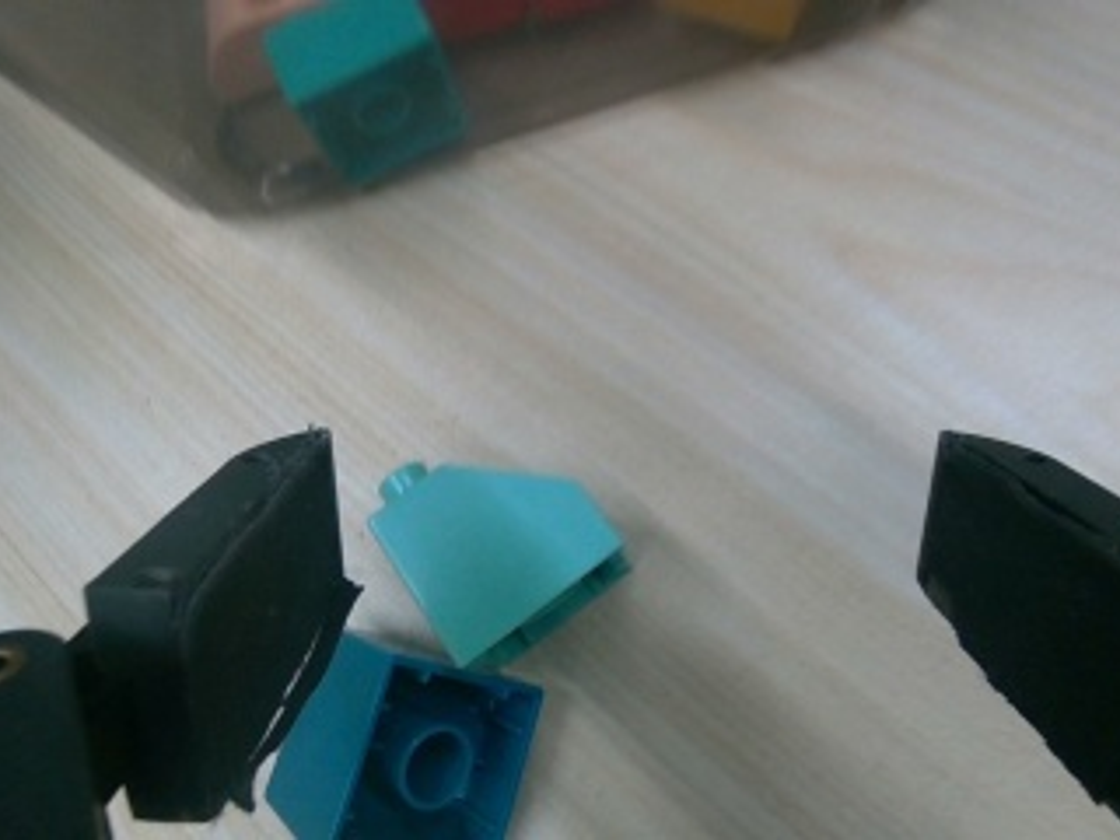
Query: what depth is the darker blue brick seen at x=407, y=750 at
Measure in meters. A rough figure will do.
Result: 0.12 m
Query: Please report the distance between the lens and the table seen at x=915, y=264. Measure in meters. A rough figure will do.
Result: 0.16 m
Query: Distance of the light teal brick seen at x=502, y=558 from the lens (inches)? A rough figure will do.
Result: 5 in
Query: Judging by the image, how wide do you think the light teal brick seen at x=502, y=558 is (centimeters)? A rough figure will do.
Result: 3 cm
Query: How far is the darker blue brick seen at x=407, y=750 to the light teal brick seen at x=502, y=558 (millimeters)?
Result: 35 mm
